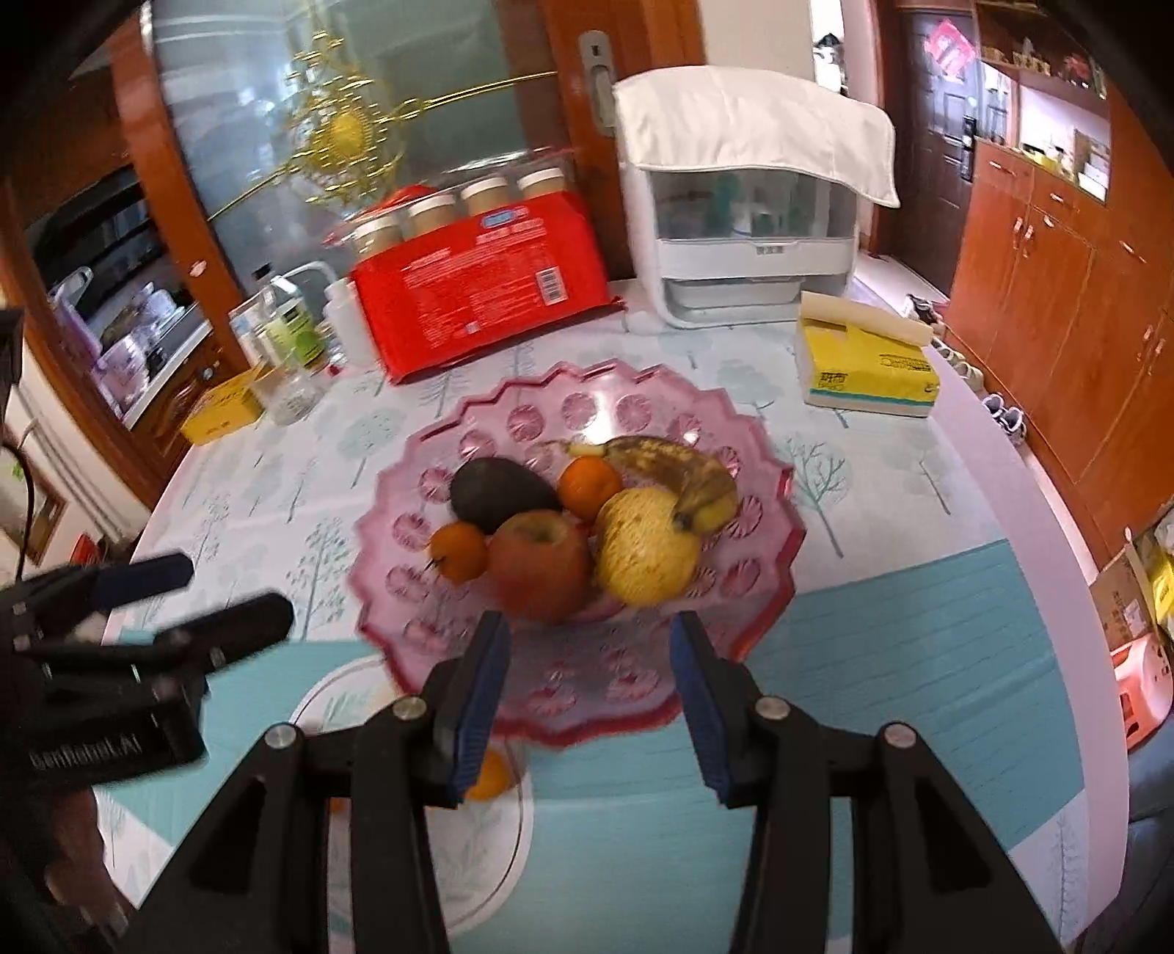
Viewing this photo the right way up, on which side of the yellow tissue pack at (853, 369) does the reddish apple appear: left or right?
A) right
B) left
Answer:
B
To set a cup at the far left of the pair in the image, next to which object should it go, the reddish apple or the yellow tissue pack?
A) the yellow tissue pack
B) the reddish apple
Answer:
B
